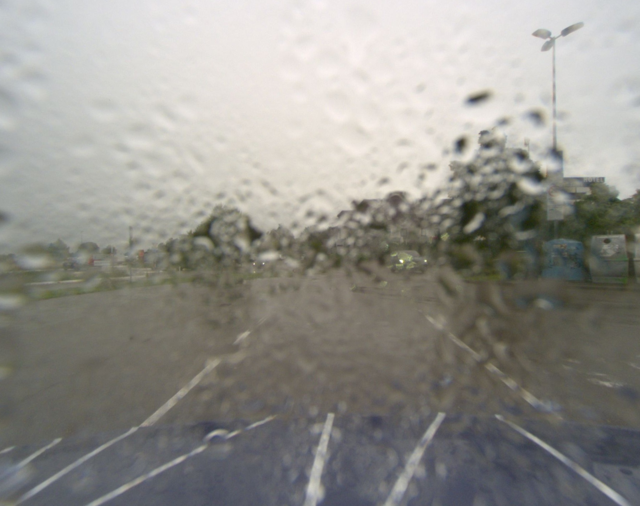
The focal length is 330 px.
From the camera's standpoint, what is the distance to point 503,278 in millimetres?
14517

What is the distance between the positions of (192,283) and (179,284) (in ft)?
2.24

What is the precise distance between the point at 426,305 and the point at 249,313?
5.03 meters

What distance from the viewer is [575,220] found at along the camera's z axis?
12.8m

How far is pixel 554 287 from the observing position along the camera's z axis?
11323 mm

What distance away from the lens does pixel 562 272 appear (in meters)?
11.7

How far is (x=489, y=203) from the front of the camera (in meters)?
15.0

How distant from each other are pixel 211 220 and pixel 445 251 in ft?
87.7

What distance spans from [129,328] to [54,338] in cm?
129

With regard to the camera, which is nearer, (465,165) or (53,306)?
(53,306)

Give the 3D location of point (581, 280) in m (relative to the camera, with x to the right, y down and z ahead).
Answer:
(9.47, 1.00, 11.47)

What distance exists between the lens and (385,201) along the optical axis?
65082 mm

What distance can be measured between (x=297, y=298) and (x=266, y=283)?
598cm

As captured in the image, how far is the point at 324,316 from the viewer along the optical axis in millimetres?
8166

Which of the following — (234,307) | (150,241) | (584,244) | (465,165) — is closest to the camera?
(234,307)

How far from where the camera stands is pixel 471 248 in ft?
123

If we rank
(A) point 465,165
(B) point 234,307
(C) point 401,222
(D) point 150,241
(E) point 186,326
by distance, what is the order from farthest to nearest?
1. (C) point 401,222
2. (D) point 150,241
3. (A) point 465,165
4. (B) point 234,307
5. (E) point 186,326

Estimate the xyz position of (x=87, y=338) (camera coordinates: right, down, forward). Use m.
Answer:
(-4.65, 1.70, 6.78)

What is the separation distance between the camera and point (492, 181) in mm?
15324

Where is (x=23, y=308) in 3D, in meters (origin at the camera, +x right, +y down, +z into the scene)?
(-8.98, 1.69, 10.32)

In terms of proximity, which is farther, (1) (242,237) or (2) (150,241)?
(2) (150,241)

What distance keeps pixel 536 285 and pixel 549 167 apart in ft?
17.2

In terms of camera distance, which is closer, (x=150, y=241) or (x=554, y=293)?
(x=554, y=293)
